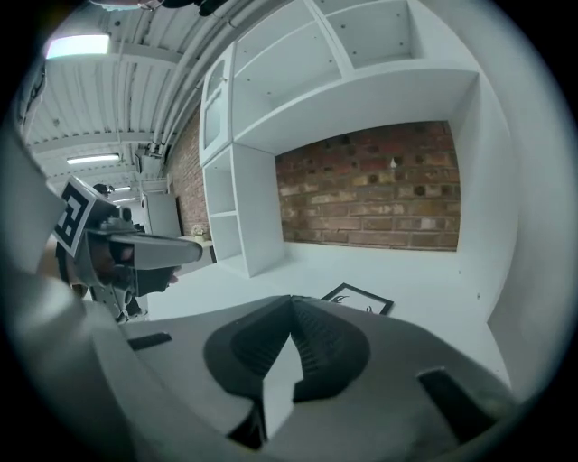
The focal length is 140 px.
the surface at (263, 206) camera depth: 0.553m
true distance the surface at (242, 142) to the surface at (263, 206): 0.259m
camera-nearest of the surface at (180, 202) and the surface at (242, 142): the surface at (242, 142)
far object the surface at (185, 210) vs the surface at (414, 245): the surface at (185, 210)
